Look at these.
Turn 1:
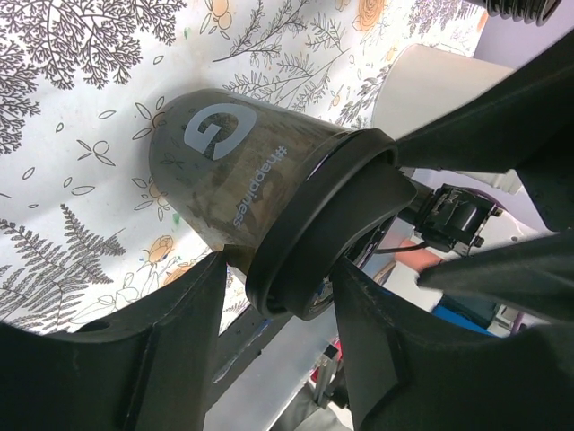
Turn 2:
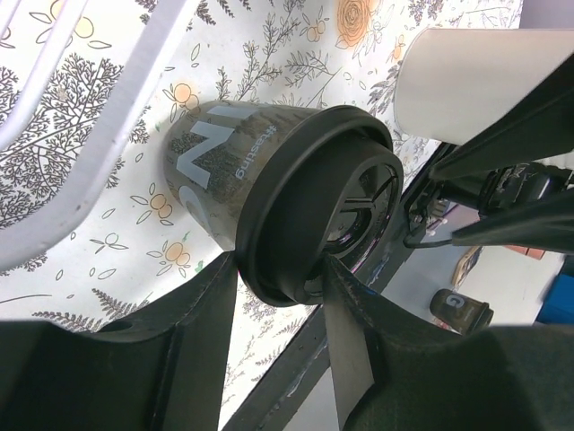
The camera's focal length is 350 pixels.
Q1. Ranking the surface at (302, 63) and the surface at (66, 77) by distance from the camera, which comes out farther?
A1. The surface at (302, 63) sits farther back.

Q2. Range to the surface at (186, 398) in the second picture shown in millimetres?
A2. Close to 71 mm.

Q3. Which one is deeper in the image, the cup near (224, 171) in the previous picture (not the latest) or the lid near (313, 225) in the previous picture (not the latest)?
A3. The cup, by depth.

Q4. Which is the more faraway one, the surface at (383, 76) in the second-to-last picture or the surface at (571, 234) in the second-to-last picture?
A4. The surface at (383, 76) in the second-to-last picture, by depth.

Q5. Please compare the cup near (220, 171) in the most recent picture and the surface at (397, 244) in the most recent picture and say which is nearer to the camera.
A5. I'd say the cup near (220, 171) in the most recent picture.

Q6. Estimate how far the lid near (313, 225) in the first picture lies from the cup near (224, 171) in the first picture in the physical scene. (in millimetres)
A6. I get 45 mm.

